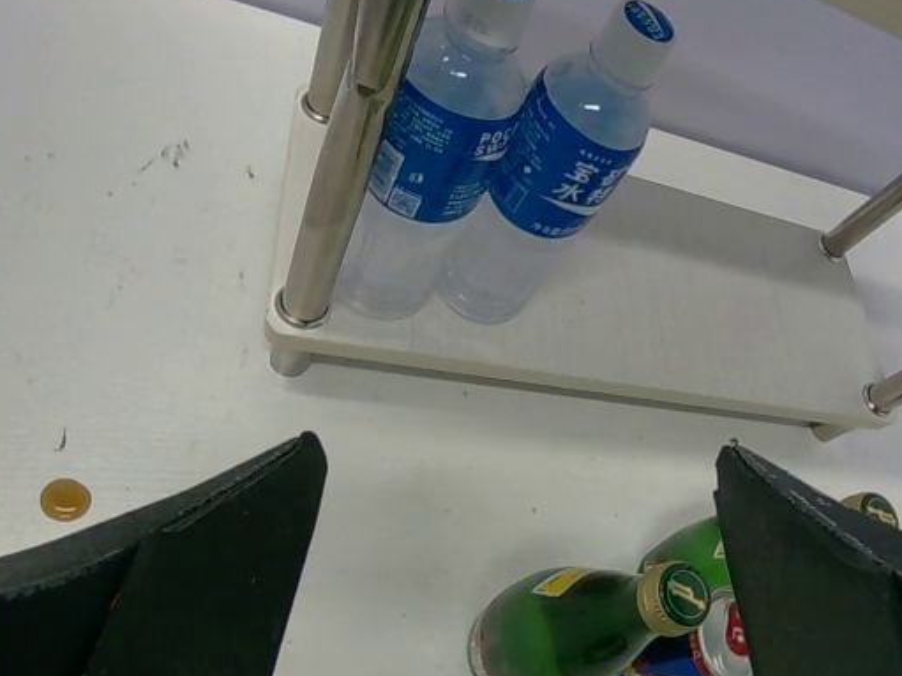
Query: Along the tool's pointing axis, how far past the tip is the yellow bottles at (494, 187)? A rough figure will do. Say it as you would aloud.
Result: No yellow bottles in view.
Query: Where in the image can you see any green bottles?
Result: (574, 627)
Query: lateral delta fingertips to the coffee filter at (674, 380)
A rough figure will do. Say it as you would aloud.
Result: Not in this picture.
